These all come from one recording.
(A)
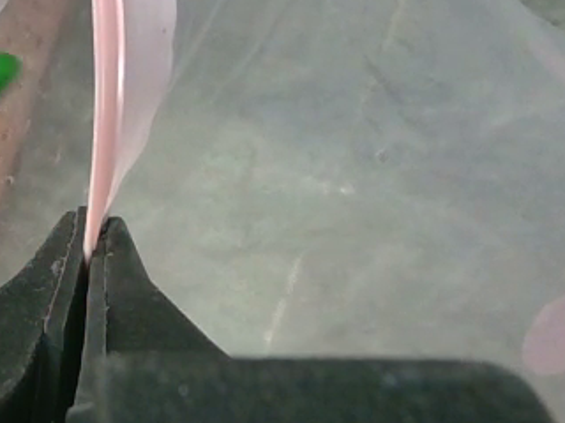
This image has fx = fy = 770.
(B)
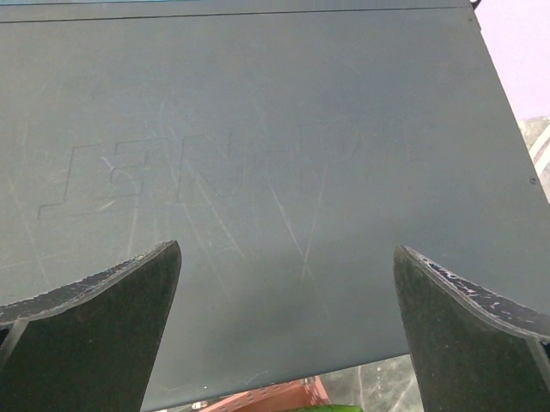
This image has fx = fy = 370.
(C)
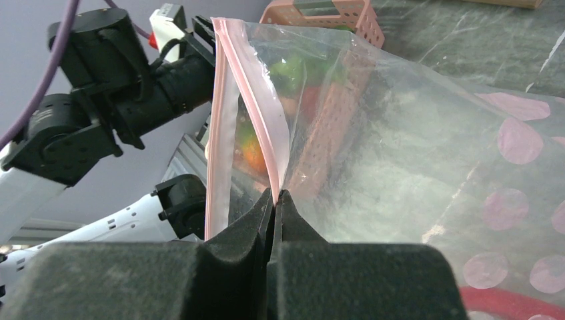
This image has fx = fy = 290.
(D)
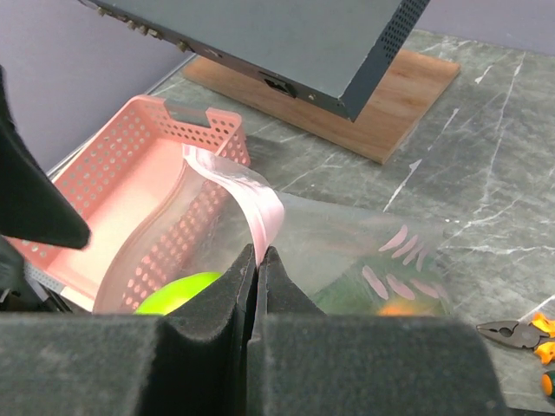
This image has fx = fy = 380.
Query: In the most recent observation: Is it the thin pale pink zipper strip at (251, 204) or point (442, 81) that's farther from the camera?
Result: point (442, 81)
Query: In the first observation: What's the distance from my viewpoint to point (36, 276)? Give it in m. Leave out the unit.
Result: 0.104
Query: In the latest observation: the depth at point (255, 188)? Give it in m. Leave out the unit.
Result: 0.147
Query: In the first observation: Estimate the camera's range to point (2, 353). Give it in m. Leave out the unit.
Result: 0.078
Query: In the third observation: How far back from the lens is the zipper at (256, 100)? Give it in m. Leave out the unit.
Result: 0.126
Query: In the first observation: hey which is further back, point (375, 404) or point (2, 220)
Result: point (2, 220)
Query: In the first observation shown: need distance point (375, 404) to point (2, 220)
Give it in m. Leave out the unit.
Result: 0.423
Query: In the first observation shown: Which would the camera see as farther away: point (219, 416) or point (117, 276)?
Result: point (117, 276)
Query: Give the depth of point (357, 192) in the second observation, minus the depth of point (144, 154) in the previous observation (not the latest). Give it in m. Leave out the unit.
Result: -0.432
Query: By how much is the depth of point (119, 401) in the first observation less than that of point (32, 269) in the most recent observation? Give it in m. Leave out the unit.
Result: 0.389
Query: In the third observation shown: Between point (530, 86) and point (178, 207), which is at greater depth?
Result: point (178, 207)
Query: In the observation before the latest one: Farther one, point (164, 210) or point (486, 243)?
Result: point (164, 210)
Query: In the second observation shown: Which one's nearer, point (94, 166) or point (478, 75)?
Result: point (94, 166)
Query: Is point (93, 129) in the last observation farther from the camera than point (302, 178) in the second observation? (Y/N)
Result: Y
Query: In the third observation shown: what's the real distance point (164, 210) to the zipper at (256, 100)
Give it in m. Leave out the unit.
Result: 0.331
